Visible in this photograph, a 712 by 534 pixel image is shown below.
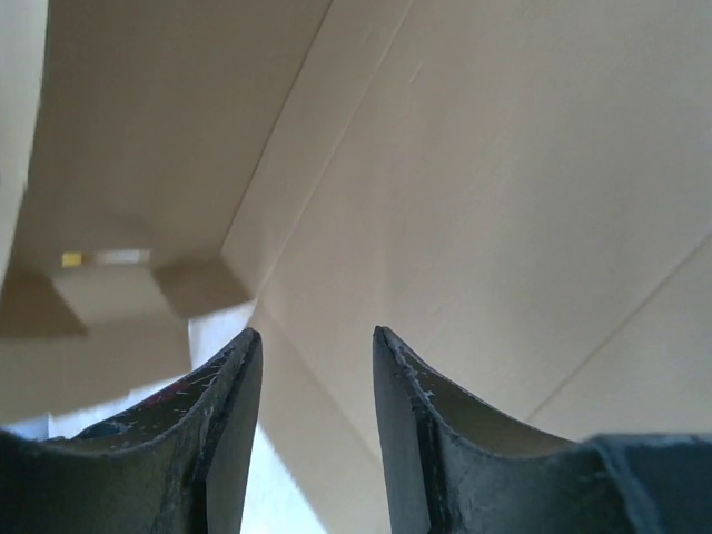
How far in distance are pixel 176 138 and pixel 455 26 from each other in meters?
0.166

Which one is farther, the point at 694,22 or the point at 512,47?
the point at 512,47

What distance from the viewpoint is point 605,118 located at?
203 millimetres

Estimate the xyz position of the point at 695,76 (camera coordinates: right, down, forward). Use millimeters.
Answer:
(126, -71, 184)

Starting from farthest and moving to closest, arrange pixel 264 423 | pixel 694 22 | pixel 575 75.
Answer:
pixel 264 423 > pixel 575 75 > pixel 694 22

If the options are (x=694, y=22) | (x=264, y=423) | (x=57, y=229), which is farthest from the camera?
(x=264, y=423)

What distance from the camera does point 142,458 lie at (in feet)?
0.172

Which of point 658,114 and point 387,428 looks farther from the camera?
point 658,114

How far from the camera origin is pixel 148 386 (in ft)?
1.208

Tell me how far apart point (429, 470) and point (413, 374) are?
1.34 inches

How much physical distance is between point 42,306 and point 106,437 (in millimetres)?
271

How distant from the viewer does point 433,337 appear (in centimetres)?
25.6

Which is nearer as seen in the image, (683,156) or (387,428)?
(387,428)

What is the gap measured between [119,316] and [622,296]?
0.299 metres

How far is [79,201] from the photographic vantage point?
26.4 centimetres

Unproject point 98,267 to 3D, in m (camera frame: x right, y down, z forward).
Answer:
(-0.175, 0.000, 0.316)

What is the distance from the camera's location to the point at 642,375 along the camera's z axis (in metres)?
0.196

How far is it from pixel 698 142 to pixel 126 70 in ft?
0.809

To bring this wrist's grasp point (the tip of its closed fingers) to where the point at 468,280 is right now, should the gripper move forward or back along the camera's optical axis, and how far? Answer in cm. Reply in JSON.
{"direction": "forward", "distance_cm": 9.5}

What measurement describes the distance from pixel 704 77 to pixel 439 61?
11.6 centimetres

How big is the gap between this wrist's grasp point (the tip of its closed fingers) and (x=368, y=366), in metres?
0.142

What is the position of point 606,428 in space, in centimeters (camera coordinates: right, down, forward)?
(10.4, 6.7, 20.4)

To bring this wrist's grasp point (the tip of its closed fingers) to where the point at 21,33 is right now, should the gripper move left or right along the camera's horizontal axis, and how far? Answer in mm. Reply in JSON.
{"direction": "left", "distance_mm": 105}

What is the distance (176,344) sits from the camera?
391 millimetres

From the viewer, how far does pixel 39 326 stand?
0.280 meters

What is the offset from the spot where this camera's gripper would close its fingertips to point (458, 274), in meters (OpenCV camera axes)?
(0.064, -0.018, 0.098)

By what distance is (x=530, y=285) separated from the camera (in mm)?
224
